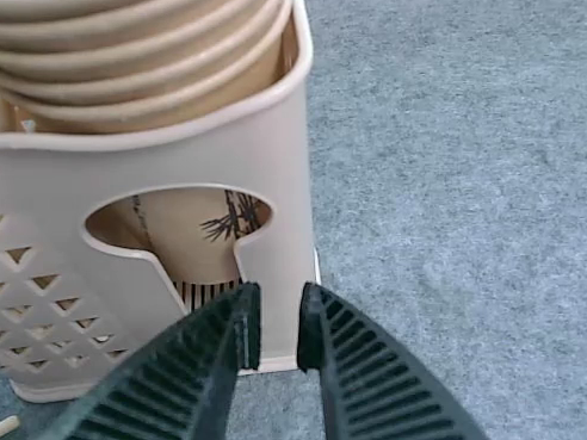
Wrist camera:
Can you tell me whether the surface at (296, 273) or the basket at (43, 194) is closer to the camera?
The basket at (43, 194)
Checking: how far is the surface at (442, 270) from my camera right now?
10.5 inches
What is the depth value of the surface at (426, 248)?
10.8 inches
Estimate the camera's range to the surface at (481, 394).
8.9 inches
